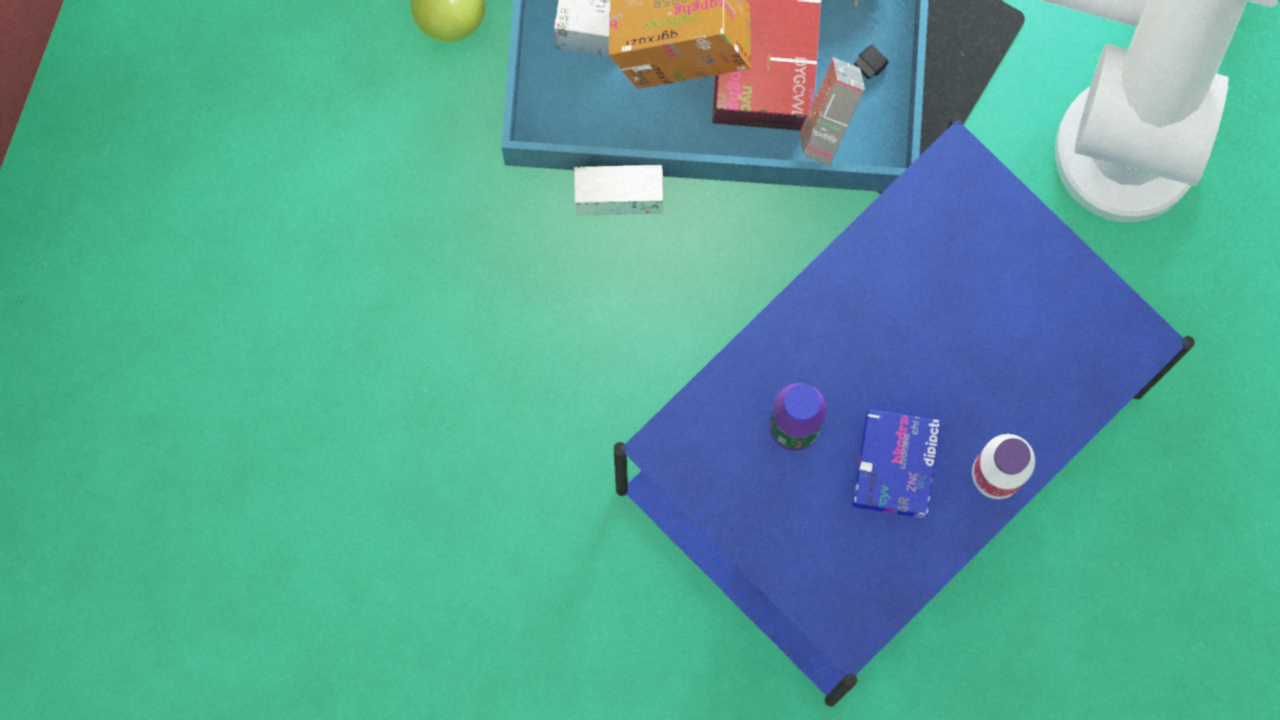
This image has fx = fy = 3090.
[request] Say the depth of the plug at pixel (871, 62).
[reply] approx. 3.04 m
[request] What's the depth of the bottle at pixel (1003, 466) in this frame?
[reply] approx. 2.59 m
[request] How far is the box at pixel (618, 190) from where the picture was taken?
[reply] approx. 2.97 m
[request] Pixel (726, 98) — depth?
[reply] approx. 2.98 m
[request] Find the depth of pixel (958, 300).
[reply] approx. 2.73 m
[request] Find the depth of pixel (617, 230).
[reply] approx. 3.03 m
